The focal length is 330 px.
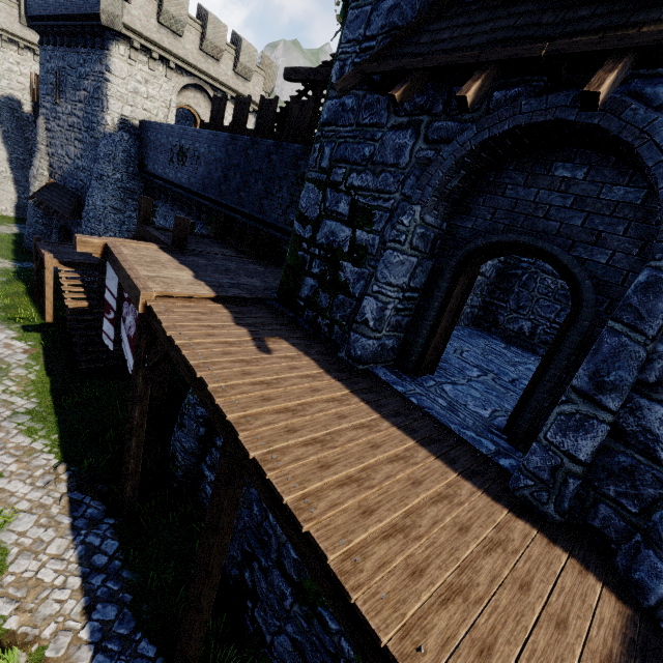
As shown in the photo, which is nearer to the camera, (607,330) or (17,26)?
(607,330)

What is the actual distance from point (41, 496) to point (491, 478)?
1007 centimetres

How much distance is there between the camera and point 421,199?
5172mm

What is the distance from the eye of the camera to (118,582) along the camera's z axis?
702 centimetres

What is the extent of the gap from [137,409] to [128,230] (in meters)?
17.4

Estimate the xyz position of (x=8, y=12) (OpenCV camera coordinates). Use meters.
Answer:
(-25.19, -24.86, 25.88)

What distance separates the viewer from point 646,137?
10.8 feet

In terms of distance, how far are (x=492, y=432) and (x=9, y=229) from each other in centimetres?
3752

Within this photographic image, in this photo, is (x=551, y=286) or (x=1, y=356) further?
(x=1, y=356)

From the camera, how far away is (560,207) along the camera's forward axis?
4.61 m

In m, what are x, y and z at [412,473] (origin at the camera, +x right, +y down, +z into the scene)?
(0.95, 1.67, 3.89)

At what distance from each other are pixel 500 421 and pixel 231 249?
10859 mm

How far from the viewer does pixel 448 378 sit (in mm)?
6828

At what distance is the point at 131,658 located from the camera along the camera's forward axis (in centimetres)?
602

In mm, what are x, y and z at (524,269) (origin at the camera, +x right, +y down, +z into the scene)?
(6639, -2118, 11391)

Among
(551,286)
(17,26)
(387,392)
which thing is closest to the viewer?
(387,392)

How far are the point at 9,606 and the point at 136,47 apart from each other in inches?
919

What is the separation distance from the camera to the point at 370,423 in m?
4.61

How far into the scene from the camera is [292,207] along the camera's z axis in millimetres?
10828

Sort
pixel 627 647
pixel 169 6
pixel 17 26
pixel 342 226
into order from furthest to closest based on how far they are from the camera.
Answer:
pixel 17 26 → pixel 169 6 → pixel 342 226 → pixel 627 647

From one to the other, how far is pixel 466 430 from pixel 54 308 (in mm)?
19948

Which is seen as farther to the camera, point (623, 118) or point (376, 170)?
point (376, 170)

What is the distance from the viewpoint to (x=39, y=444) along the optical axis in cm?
933
